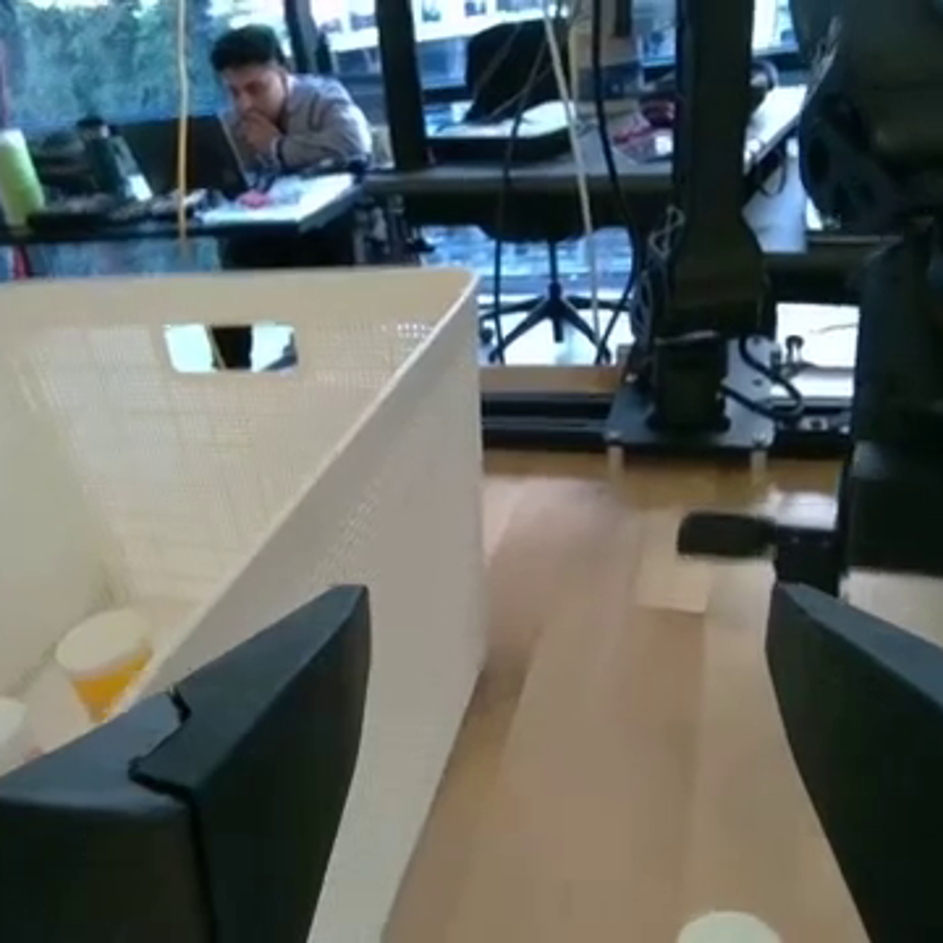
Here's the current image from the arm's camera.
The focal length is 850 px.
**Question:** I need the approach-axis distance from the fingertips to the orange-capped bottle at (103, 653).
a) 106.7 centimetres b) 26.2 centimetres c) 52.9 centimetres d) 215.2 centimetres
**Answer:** b)

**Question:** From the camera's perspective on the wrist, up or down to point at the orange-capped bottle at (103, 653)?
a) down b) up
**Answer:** a)

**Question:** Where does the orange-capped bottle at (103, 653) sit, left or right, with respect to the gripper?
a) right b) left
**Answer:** b)

